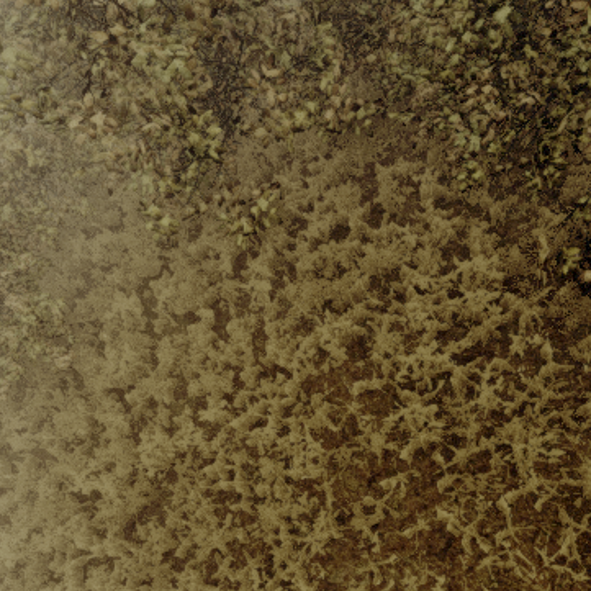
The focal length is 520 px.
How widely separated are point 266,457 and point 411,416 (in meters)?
1.90

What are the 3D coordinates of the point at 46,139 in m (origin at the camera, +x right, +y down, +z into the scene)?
(-4.18, -2.55, 8.74)

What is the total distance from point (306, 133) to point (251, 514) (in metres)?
5.88

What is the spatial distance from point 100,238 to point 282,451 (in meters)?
5.15

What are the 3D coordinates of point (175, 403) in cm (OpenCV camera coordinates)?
(-188, 170, 784)

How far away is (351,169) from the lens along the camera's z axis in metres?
8.58

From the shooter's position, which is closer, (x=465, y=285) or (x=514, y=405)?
(x=514, y=405)

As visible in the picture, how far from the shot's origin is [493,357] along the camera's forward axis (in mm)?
6655

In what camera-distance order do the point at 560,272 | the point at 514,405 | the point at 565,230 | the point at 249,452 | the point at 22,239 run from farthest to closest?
1. the point at 22,239
2. the point at 249,452
3. the point at 565,230
4. the point at 514,405
5. the point at 560,272

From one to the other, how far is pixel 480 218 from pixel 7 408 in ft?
26.9

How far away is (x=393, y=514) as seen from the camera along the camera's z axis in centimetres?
585

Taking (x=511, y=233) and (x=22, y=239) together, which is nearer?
(x=511, y=233)

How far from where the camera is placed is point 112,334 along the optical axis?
8770 mm

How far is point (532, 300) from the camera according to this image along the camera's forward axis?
6572mm

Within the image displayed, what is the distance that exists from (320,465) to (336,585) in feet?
4.72

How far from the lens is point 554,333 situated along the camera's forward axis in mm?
6572

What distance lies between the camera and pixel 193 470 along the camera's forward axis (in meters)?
7.21

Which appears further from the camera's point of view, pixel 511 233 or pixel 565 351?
pixel 511 233

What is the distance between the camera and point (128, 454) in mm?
7295

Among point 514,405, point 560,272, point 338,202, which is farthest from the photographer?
point 338,202

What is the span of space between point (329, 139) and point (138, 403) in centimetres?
515

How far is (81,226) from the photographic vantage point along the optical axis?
10.0 metres

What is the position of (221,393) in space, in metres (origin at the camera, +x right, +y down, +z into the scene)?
(-1.09, 1.46, 7.45)
